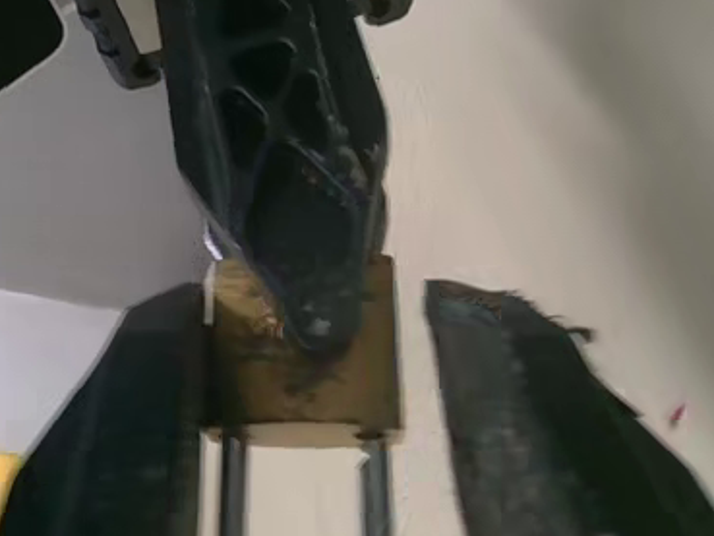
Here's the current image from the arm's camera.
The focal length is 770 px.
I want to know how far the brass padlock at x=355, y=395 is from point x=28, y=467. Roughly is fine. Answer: approx. 41 millimetres
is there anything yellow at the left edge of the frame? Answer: Yes, near the bottom
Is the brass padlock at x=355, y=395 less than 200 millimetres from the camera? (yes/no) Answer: yes
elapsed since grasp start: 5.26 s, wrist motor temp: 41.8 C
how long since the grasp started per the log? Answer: It's been 5.26 s since the grasp started.
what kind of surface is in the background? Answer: It's a plain, pale off-white surface.
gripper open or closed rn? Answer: Open, fingers are apart
